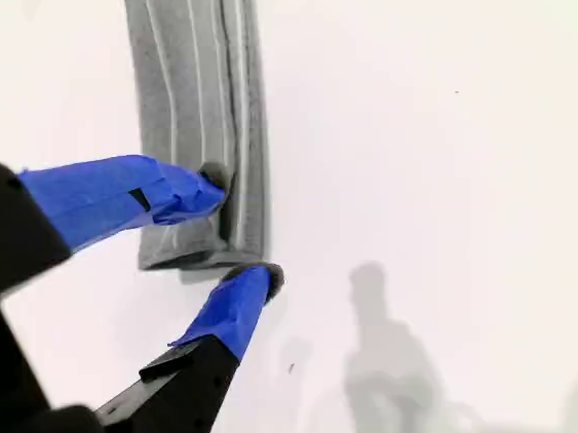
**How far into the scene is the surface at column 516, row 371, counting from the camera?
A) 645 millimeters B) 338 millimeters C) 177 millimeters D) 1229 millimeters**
C

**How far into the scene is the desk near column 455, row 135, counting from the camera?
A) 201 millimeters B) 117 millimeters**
A

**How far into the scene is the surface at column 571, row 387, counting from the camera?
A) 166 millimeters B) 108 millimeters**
A

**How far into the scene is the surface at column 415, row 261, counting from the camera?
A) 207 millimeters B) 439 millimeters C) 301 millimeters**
A

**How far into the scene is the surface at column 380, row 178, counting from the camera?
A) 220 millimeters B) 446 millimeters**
A

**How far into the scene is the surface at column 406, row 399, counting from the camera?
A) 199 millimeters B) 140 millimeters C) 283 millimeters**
A

